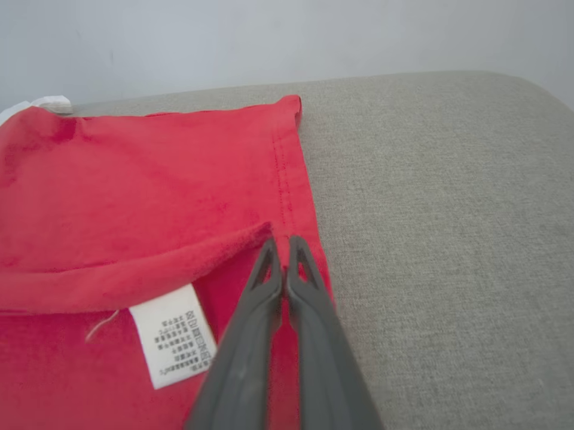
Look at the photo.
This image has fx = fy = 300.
How far is point x=525, y=407 from me, looking through this camera?
Answer:
Around 10.0 cm.
point x=221, y=105 vs point x=436, y=33, which is further away
Answer:
Point x=436, y=33.
Can you tell how far point x=455, y=172 is from the camera?
Answer:
Around 17.6 cm.
